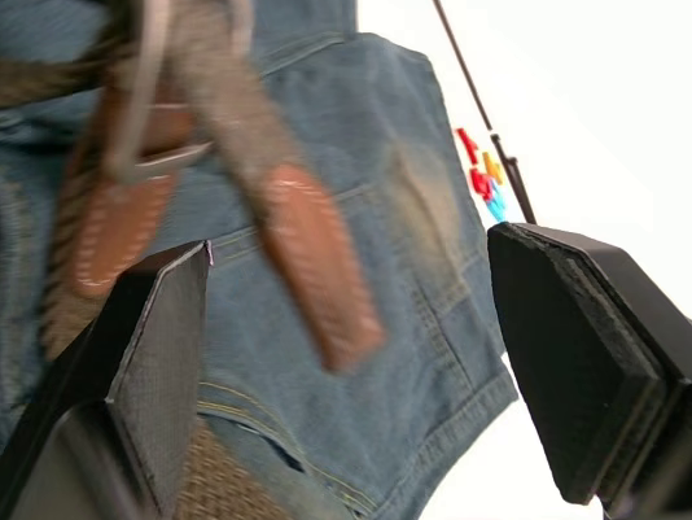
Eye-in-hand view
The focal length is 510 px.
dist the spot at [263, 341] to the buckle @ [160, 161] (centimetres): 13
Euclidean the spot at [293, 160]–the spot at [350, 33] (centimetres): 27
the buckle @ [160, 161] z-depth (centimetres): 10
distance the spot at [600, 55] to the spot at [5, 157] (centimetres): 65
less depth (the spot at [144, 298] vs the spot at [350, 33]): spot at [144, 298]
range the spot at [44, 12] to the spot at [144, 298] (centimetres): 14
farthest of the spot at [44, 12] and the spot at [600, 55]: spot at [600, 55]
